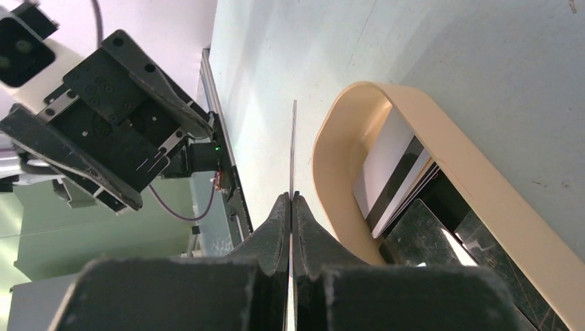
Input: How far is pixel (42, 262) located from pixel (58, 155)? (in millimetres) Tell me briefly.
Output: Close to 2251 millimeters.
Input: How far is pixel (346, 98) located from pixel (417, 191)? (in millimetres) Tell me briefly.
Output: Close to 74 millimeters.
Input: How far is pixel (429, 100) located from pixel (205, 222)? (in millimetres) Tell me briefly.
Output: Close to 845 millimeters.
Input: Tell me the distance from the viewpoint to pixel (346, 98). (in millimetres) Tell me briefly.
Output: Around 197 millimeters.
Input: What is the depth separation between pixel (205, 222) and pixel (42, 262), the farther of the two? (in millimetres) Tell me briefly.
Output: 928 millimeters farther.
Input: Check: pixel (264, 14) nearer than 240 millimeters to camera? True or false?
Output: false
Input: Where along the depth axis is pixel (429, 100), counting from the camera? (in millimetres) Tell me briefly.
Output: About 173 millimeters from the camera.
